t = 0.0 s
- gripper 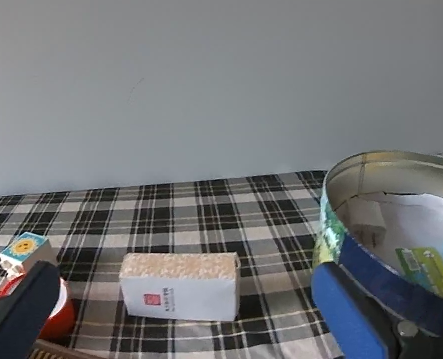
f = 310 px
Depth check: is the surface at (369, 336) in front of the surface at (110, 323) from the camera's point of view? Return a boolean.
true
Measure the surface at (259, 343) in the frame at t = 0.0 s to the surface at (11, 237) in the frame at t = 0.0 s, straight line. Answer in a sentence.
Measured in 3D, the distance from the surface at (259, 343) in the frame at t = 0.0 s to the surface at (11, 237) in the frame at t = 0.0 s is 27.4 cm.
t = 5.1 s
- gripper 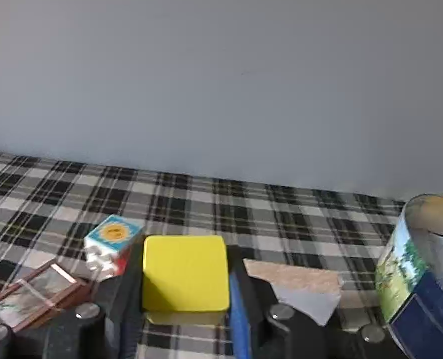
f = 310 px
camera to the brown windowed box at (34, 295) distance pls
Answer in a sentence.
The z-distance from the camera to the brown windowed box at (34, 295) is 16.7 cm.
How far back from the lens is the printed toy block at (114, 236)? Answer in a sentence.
In this image, the depth of the printed toy block at (114, 236) is roughly 22.2 cm.
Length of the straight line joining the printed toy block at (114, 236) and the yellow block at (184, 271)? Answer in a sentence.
Measured point to point, the printed toy block at (114, 236) and the yellow block at (184, 271) are 14.2 cm apart.
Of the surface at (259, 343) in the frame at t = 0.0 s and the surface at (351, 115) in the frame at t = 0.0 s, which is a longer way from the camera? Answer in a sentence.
For the surface at (259, 343) in the frame at t = 0.0 s versus the surface at (351, 115) in the frame at t = 0.0 s, the deeper object is the surface at (351, 115) in the frame at t = 0.0 s.
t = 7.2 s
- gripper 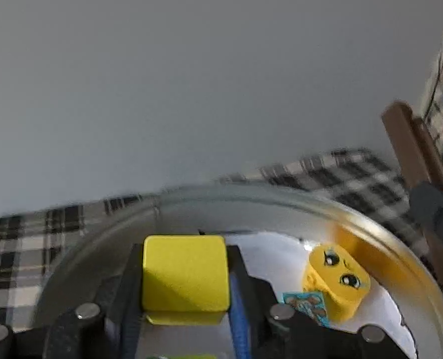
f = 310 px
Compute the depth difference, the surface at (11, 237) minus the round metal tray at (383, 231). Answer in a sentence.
The surface at (11, 237) is farther from the camera than the round metal tray at (383, 231) by 4.3 cm.
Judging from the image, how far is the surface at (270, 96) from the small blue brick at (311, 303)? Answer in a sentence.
The real-world distance between the surface at (270, 96) and the small blue brick at (311, 303) is approximately 26.0 cm.
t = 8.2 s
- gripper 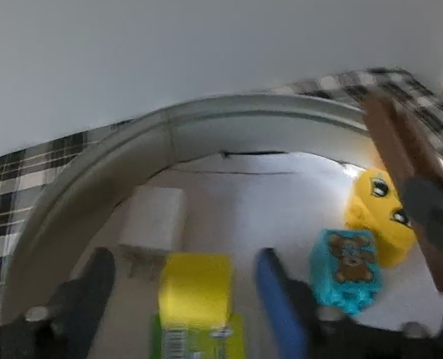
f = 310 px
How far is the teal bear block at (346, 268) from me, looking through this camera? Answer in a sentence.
The camera sees the teal bear block at (346, 268) at a depth of 14.4 cm.
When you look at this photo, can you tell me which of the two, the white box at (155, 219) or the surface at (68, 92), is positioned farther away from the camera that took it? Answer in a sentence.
Of the white box at (155, 219) and the surface at (68, 92), the one farther from the camera is the surface at (68, 92).
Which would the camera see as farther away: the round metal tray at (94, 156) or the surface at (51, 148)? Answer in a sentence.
Comparing how far the round metal tray at (94, 156) and the surface at (51, 148) are from the camera, the farther is the surface at (51, 148).
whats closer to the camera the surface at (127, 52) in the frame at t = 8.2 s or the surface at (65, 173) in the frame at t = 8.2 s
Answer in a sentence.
From the camera's viewpoint, the closer of the surface at (127, 52) in the frame at t = 8.2 s and the surface at (65, 173) in the frame at t = 8.2 s is the surface at (65, 173) in the frame at t = 8.2 s.
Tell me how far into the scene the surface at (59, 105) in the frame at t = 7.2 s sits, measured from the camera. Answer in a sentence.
The surface at (59, 105) in the frame at t = 7.2 s appears at a camera distance of 26.7 cm.
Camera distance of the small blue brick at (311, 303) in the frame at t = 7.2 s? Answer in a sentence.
From where the picture was taken, the small blue brick at (311, 303) in the frame at t = 7.2 s is about 19.4 cm away.
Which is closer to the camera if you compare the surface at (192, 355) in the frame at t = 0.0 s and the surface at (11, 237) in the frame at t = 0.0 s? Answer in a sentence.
Of the surface at (192, 355) in the frame at t = 0.0 s and the surface at (11, 237) in the frame at t = 0.0 s, the camera is closer to the surface at (192, 355) in the frame at t = 0.0 s.
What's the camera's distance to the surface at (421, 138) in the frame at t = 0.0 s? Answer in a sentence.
In camera coordinates, the surface at (421, 138) in the frame at t = 0.0 s has a depth of 44.4 cm.
